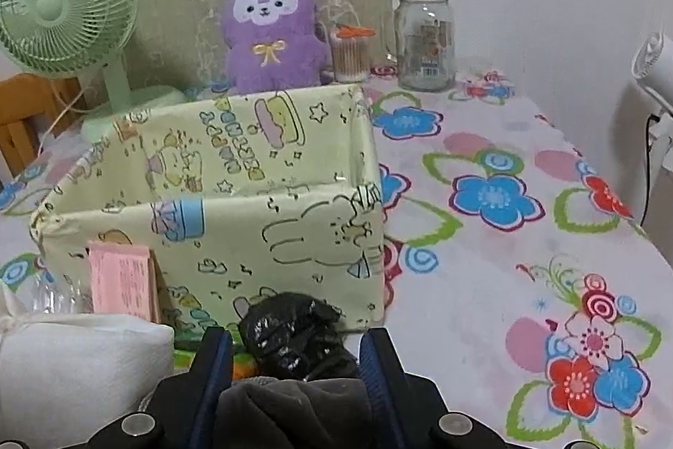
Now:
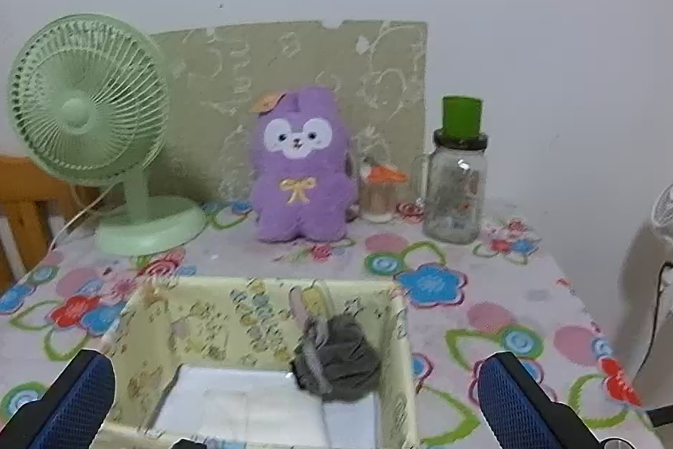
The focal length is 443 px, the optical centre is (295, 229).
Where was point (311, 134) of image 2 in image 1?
[278, 3]
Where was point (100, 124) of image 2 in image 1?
[73, 13]
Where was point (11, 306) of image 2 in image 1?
[3, 202]
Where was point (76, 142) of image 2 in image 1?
[52, 34]
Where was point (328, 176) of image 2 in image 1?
[298, 37]
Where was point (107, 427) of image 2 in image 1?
[73, 216]
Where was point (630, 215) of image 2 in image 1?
[612, 75]
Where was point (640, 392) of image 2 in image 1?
hidden
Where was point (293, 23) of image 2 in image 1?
out of view
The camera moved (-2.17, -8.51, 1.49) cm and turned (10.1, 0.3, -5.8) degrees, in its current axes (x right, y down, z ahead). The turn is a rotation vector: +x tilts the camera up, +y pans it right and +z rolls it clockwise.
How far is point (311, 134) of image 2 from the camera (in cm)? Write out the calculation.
Match in image 1: (278, 3)
Lens distortion: too large to triangulate
Depth by eye ~ 58.6 cm
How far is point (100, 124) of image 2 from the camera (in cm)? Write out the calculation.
Match in image 1: (73, 13)
Lens distortion: too large to triangulate
Depth by eye ~ 46.2 cm
